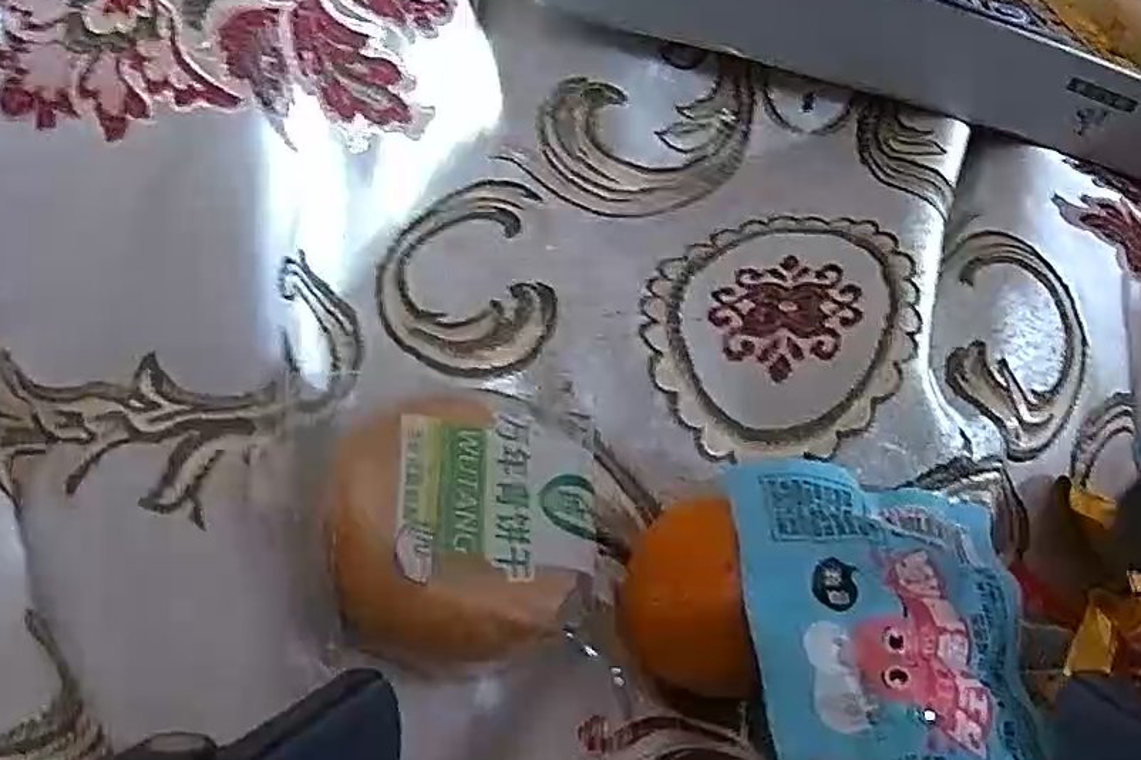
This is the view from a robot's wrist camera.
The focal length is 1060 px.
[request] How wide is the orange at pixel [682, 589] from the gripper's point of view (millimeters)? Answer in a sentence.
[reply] The orange at pixel [682, 589] is roughly 23 mm across.
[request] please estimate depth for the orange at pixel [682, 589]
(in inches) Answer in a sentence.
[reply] The orange at pixel [682, 589] lies at roughly 7.5 in from the camera.
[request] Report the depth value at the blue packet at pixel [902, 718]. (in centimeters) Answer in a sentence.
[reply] The depth of the blue packet at pixel [902, 718] is 17.2 cm.
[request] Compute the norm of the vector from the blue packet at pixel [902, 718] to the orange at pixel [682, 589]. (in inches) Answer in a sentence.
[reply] In the real scene, the blue packet at pixel [902, 718] and the orange at pixel [682, 589] are separated by 1.8 in, point to point.
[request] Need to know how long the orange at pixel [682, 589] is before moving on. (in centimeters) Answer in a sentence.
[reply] Measured along its longest side, the orange at pixel [682, 589] is about 3.5 cm.
